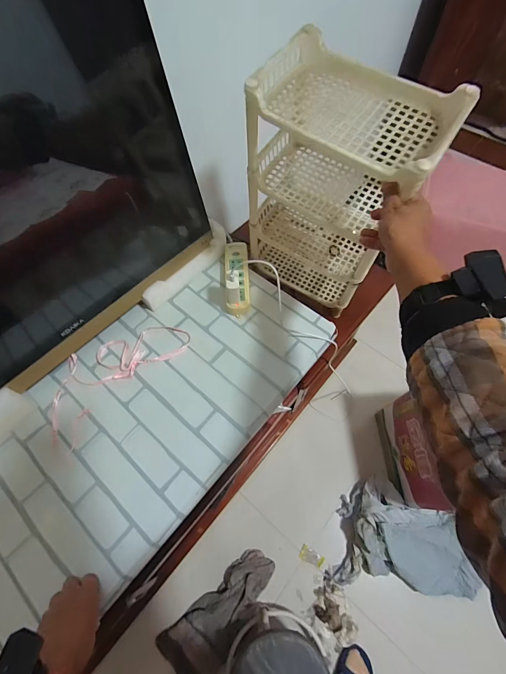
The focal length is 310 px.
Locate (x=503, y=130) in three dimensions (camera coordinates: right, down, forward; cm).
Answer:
(145.9, -120.2, 179.9)

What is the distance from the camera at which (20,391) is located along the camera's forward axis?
1.852ft

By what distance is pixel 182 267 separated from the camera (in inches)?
27.71

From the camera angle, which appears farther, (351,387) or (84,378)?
(351,387)

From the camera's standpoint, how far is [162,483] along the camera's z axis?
0.536 m

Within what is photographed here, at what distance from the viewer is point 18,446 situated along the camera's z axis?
561mm

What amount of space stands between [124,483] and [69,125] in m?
0.870

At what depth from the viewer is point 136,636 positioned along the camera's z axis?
859 millimetres

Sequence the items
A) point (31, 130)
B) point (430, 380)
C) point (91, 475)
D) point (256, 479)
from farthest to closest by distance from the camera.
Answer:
point (256, 479) > point (31, 130) > point (91, 475) > point (430, 380)

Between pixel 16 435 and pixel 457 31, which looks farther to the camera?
pixel 457 31

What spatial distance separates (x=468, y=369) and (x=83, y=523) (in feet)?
1.934

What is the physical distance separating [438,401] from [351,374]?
0.948 m

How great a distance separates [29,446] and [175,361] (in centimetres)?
29.7

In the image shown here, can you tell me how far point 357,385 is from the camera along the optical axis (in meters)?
1.170

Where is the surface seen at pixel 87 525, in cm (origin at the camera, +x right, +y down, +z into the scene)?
(-26.9, 30.8, 50.4)

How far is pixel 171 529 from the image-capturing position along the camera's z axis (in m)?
0.508

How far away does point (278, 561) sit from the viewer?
95.7 centimetres

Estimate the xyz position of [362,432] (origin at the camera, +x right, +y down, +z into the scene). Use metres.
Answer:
(0.403, 0.352, 1.129)

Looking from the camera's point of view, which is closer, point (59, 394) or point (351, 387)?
point (59, 394)

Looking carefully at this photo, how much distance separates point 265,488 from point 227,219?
87.8 cm

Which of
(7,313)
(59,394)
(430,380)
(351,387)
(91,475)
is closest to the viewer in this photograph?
(430,380)

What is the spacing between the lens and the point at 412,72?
115.4cm

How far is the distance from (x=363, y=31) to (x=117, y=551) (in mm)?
1789
